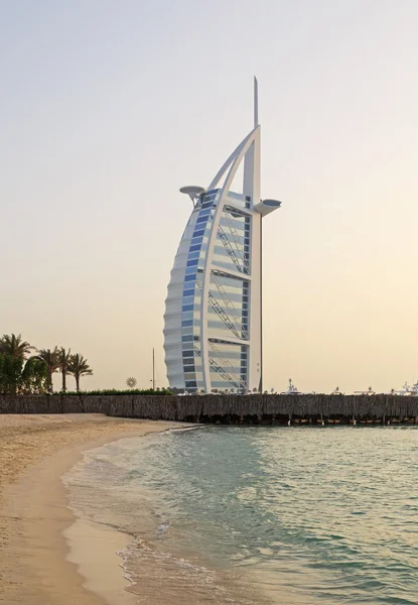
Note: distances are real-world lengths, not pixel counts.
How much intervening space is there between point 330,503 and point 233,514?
348cm

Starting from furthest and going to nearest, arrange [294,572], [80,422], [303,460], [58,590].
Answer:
1. [80,422]
2. [303,460]
3. [294,572]
4. [58,590]

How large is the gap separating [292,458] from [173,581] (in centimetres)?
2509

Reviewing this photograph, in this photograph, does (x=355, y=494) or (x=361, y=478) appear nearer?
(x=355, y=494)

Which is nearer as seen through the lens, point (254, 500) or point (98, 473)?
point (254, 500)

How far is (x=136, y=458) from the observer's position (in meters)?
31.6

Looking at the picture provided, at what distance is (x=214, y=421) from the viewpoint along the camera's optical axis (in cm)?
7262

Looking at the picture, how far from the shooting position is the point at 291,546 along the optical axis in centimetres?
1297

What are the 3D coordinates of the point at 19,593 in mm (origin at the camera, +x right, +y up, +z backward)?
(-2075, -3185, -7648)

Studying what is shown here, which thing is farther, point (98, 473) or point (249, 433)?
point (249, 433)

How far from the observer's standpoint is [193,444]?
42406mm

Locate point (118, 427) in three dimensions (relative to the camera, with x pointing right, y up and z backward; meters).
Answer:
(-7.11, -9.75, -54.72)

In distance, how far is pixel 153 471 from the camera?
26125mm

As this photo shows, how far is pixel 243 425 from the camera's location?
238 ft

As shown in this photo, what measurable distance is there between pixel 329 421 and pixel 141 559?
234 feet

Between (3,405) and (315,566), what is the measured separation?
207ft

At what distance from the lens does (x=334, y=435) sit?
58438mm

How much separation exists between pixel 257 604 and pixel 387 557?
4.41 meters

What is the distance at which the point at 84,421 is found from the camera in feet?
189

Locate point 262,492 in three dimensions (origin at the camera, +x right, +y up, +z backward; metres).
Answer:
(1.58, -5.60, -20.59)

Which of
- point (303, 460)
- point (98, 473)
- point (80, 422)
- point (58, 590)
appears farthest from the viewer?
point (80, 422)

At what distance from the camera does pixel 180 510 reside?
16656 millimetres

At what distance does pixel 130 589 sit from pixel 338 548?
5.38 meters
